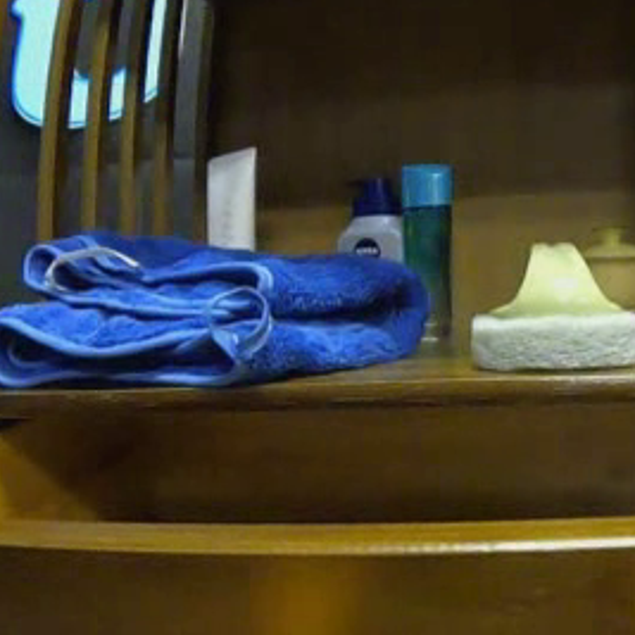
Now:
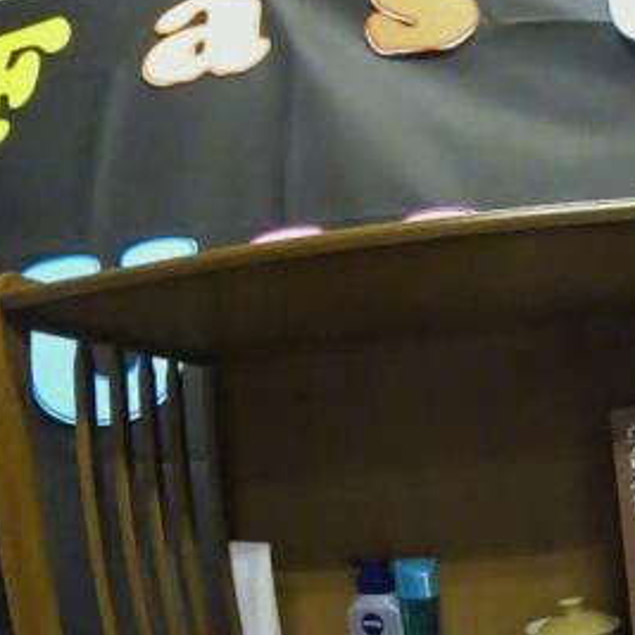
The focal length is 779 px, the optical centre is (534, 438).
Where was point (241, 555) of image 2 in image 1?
[220, 171]
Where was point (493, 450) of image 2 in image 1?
[526, 86]
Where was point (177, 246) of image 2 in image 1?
out of view
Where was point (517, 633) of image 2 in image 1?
hidden
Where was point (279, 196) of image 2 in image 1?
out of view
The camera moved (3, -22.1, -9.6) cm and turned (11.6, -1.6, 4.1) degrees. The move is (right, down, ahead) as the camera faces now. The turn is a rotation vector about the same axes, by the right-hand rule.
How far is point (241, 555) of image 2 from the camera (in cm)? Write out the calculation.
Match in image 1: (220, 171)
Lens distortion: too large to triangulate
Estimated depth ≈ 66.1 cm
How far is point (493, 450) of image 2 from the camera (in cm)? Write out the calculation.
Match in image 1: (526, 86)
Lens distortion: too large to triangulate
Estimated depth ≈ 73.2 cm
